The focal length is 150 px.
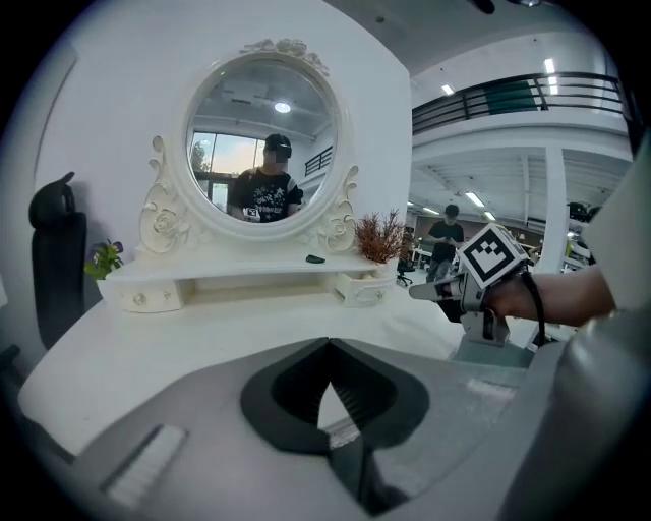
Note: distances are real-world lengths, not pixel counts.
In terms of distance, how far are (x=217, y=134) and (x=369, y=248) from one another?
59.8 centimetres

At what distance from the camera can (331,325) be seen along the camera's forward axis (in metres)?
0.306

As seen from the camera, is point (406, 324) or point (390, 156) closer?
point (406, 324)

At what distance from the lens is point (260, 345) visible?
22.5 cm

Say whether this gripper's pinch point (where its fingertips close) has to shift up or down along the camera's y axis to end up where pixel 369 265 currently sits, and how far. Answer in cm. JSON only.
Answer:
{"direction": "up", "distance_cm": 4.2}

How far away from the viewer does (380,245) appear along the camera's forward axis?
51.8 cm

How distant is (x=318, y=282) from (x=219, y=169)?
451mm

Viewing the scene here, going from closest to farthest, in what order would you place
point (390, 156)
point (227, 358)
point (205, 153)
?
point (227, 358), point (205, 153), point (390, 156)

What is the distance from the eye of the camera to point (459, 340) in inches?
10.31

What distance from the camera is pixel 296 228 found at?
44.2 centimetres

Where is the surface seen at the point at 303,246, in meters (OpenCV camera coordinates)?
(-0.075, -0.046, 0.480)

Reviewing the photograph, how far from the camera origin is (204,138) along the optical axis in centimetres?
28.6

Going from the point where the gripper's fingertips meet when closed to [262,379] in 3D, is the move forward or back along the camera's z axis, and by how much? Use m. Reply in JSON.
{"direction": "back", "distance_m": 0.055}

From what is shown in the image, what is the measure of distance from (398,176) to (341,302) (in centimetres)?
61.9

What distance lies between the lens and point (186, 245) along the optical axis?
315mm

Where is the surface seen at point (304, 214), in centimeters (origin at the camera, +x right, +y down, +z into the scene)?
(-6.7, -14.0, 44.0)

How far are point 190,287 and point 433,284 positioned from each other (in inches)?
20.85

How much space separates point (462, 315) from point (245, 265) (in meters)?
0.438

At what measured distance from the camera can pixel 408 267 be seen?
370.0cm

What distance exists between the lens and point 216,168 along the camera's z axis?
327mm

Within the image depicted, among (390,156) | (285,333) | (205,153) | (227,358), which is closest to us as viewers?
(227,358)

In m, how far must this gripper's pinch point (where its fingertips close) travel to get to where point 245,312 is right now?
0.276

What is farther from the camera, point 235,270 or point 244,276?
point 244,276

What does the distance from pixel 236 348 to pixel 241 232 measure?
11.15 inches

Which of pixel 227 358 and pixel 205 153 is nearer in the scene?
pixel 227 358

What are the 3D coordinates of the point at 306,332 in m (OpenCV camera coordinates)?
(-0.039, 0.135, 0.276)

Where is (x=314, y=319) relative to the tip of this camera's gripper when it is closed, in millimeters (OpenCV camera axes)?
(-35, 73, 213)
